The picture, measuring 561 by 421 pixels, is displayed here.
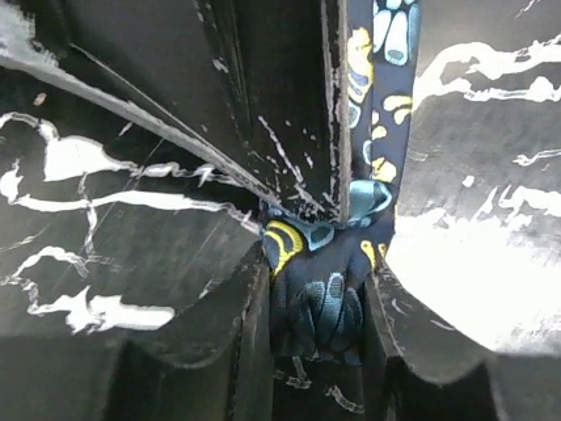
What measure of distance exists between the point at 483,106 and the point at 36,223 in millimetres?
147

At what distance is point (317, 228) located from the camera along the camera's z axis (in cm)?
11.9

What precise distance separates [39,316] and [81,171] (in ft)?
0.146

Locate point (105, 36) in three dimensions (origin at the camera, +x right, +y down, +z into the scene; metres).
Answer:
(-0.031, -0.031, 0.094)

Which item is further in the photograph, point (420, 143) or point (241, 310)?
point (420, 143)

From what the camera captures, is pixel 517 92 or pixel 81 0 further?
pixel 517 92

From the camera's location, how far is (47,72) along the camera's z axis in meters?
0.099

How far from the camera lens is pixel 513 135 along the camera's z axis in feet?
0.536

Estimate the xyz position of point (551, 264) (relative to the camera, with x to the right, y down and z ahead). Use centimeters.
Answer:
(8.6, 1.7, 15.6)

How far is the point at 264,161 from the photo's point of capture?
0.365 ft

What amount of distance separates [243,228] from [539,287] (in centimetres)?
9.5

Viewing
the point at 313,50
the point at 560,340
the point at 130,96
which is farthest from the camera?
the point at 560,340

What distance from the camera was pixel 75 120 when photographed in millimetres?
167

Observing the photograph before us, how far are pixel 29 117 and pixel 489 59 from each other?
0.152 metres

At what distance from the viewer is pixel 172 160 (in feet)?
0.537

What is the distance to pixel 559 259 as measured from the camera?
0.511ft

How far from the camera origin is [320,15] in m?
0.078

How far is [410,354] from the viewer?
2.89 inches

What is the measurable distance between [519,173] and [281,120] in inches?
3.93

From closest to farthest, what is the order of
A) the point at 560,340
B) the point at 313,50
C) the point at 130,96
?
1. the point at 313,50
2. the point at 130,96
3. the point at 560,340

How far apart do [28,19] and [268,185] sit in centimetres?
5.6

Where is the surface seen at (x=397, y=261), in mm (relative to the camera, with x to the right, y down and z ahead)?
(37, 16, 157)

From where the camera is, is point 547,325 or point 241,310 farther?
point 547,325
